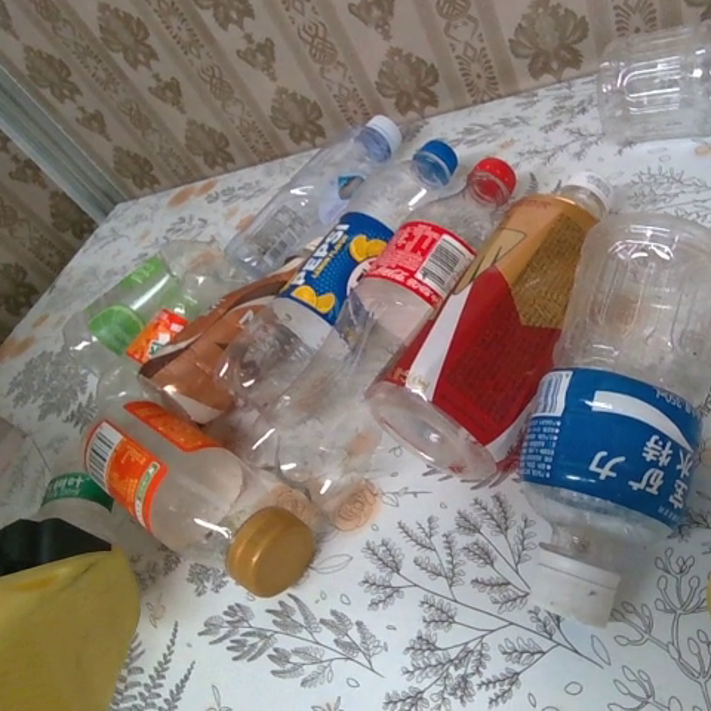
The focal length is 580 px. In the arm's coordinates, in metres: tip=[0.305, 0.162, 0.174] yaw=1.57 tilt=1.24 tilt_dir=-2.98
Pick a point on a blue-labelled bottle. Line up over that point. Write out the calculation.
Blue-labelled bottle: pixel (612, 445)
Where the gripper would land: below the image
Error right in the image ≈ 0.030 m
Error up in the image ≈ 0.079 m
Image right, in the arm's axes = (cos(yaw), sin(yaw)) = (cos(1.57), sin(1.57)) = (0.001, 1.000)
Image up, in the arm's axes = (-sin(yaw), cos(yaw)) = (-1.000, 0.001)
Move = error right · image right + error up · image up = 0.030 · (0.001, 1.000) + 0.079 · (-1.000, 0.001) = (-0.079, 0.030) m
Target = tip + move = (0.305, 0.162) + (-0.079, 0.030) = (0.226, 0.192) m
Length of the move = √((-0.079)² + 0.030²) = 0.085 m
Lined up to begin with (within 0.02 m)? 0.085 ≥ 0.02, so no
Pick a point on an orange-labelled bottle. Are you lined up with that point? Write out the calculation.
Orange-labelled bottle: pixel (190, 482)
Where the gripper would land: below the image
Error right in the image ≈ -0.179 m
Error up in the image ≈ 0.124 m
Image right, in the arm's axes = (cos(yaw), sin(yaw)) = (cos(1.57), sin(1.57)) = (0.001, 1.000)
Image up, in the arm's axes = (-sin(yaw), cos(yaw)) = (-1.000, 0.001)
Move = error right · image right + error up · image up = -0.179 · (0.001, 1.000) + 0.124 · (-1.000, 0.001) = (-0.124, -0.179) m
Target = tip + move = (0.305, 0.162) + (-0.124, -0.179) = (0.181, -0.017) m
Length of the move = √((-0.124)² + (-0.179)²) = 0.218 m
Lined up (within 0.02 m)? 0.218 ≥ 0.02, so no
